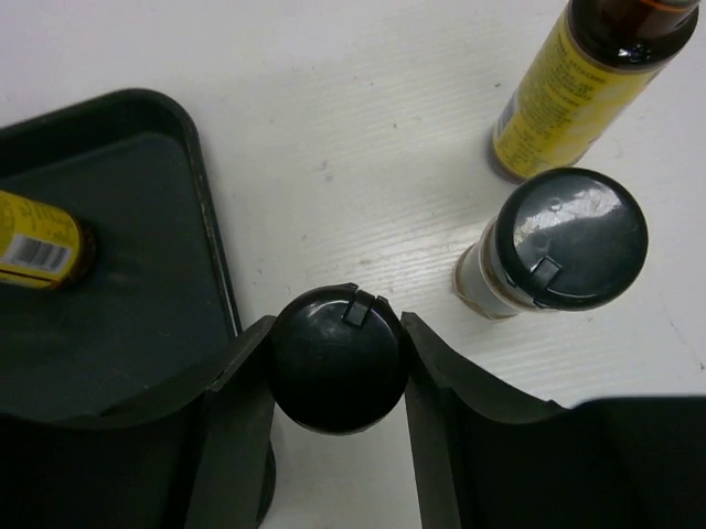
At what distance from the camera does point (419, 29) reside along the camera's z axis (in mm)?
248

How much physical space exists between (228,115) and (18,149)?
0.118m

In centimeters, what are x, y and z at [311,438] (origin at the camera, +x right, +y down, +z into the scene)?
(-2.2, 8.6, 21.9)

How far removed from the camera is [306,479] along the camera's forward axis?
0.708 ft

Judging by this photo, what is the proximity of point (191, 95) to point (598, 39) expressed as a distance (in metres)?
0.214

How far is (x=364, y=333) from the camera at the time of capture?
119mm

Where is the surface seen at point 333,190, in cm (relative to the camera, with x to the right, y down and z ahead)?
(-1.2, -4.3, 23.7)

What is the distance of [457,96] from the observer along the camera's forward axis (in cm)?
24.0

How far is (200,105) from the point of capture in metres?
0.252

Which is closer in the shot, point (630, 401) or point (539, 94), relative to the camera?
point (630, 401)

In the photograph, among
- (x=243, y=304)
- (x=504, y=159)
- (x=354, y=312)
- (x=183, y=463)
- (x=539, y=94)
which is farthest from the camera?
(x=243, y=304)

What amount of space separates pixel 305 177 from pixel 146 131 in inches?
3.85

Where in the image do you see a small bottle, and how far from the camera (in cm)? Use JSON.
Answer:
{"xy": [332, 365], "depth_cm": 11.7}

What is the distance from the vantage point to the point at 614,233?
11.8 cm

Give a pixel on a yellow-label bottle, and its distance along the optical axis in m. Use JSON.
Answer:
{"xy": [590, 77], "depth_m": 0.137}

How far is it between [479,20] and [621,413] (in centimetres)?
26.7

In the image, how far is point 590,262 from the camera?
0.118 metres

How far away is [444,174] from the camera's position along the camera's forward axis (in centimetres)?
23.4

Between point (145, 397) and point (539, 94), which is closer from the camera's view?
point (145, 397)
